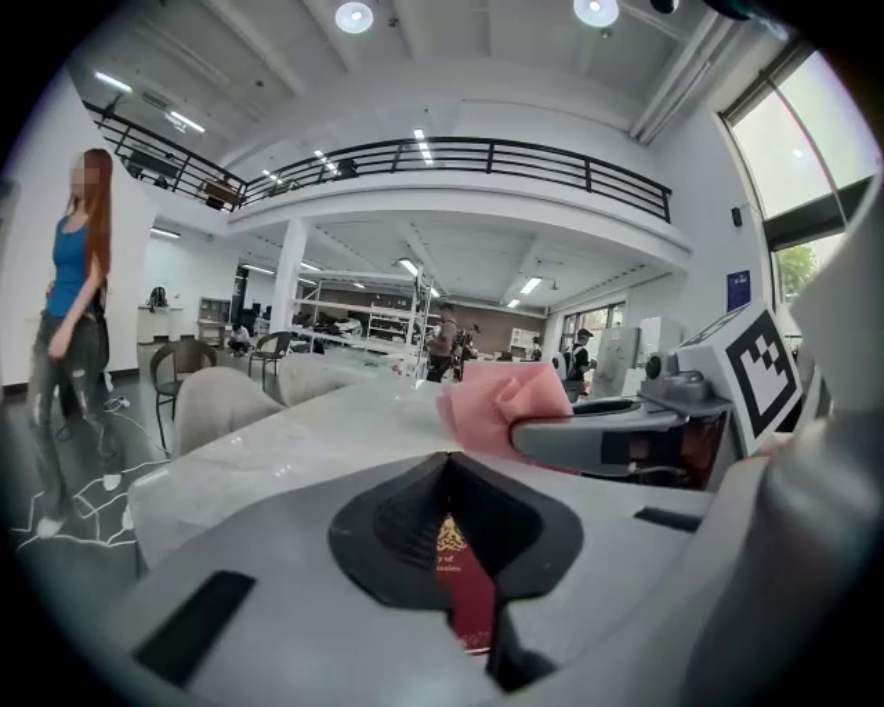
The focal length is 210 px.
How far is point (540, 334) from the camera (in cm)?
465.3
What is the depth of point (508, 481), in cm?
7.1
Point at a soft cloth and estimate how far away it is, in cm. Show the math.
Position in the image: (495, 396)
Opposite edges: (459, 443), (547, 365)
Size in pixels = sqrt((547 - 459)^2 + (443 - 365)^2) = 118 px
Real size: about 8.7 cm
Depth = focal length * real size / size in pixels = 210 * 8.7 / 118 = 15.5 cm
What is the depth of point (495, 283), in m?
4.698
